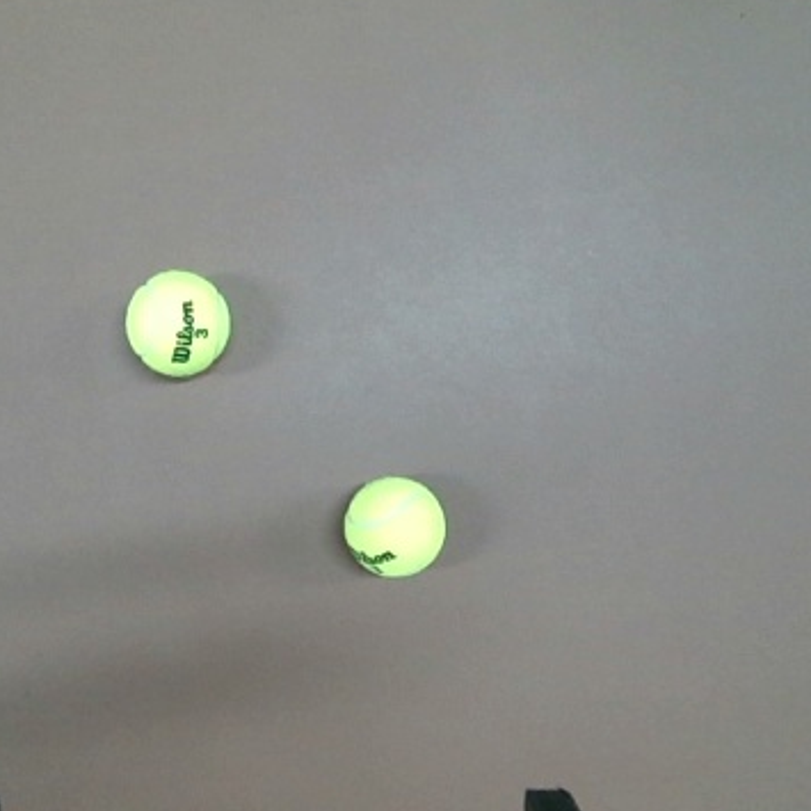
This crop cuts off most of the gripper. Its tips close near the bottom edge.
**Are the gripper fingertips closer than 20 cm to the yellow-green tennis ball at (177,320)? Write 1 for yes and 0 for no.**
0

